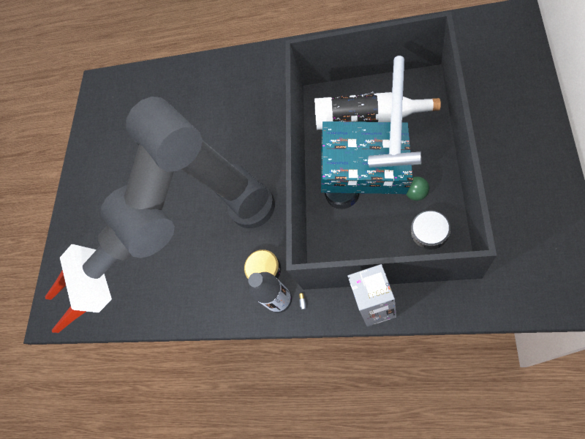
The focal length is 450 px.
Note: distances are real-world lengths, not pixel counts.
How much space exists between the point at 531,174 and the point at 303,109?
23.50 inches

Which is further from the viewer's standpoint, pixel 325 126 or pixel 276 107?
pixel 276 107

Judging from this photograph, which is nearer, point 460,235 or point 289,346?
point 460,235

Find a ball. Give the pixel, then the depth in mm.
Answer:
(418,189), 1043 mm

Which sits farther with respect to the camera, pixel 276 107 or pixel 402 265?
pixel 276 107

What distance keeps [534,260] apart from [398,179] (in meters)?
0.34

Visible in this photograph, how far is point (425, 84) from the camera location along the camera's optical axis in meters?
1.20

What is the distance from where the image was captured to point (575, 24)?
3.297ft

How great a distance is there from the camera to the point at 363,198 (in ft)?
3.68

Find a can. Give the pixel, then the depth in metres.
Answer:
(262, 263), 1.083 metres

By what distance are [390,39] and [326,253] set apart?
55.6cm

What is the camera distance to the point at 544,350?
55.24 inches

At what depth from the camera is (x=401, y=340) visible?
183.2cm

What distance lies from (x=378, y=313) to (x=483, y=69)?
2.365 ft

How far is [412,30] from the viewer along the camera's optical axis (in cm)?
110.5

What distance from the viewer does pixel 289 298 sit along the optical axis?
104.6 cm

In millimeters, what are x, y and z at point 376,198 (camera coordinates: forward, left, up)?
(1114, -207, 51)

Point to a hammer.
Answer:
[395, 126]

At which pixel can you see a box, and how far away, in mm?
(353, 158), 1021 mm

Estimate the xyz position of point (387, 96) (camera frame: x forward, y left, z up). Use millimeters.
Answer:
(1087, -228, 293)

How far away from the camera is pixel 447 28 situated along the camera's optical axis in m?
1.07
